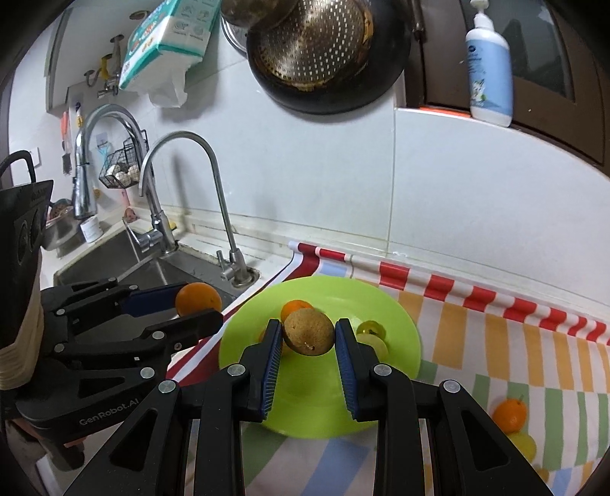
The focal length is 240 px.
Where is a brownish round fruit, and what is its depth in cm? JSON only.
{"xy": [308, 329], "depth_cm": 11.0}
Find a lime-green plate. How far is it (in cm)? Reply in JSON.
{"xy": [308, 409], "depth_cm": 18.4}
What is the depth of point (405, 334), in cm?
23.7
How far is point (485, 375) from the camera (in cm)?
18.6
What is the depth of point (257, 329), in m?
0.268
